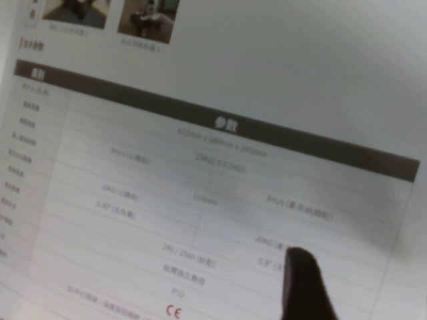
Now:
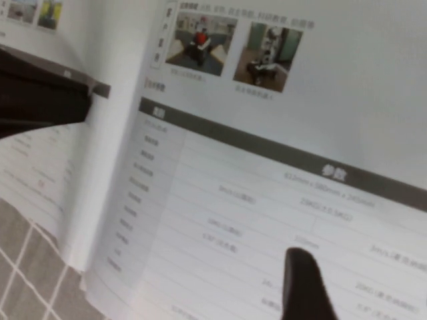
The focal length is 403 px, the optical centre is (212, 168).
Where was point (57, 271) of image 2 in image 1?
out of view
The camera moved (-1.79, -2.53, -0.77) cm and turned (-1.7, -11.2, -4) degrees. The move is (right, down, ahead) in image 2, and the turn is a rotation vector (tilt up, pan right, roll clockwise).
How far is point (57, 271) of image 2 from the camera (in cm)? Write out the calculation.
In image 1: out of view, so can't triangulate
Depth ≈ 29.0 cm
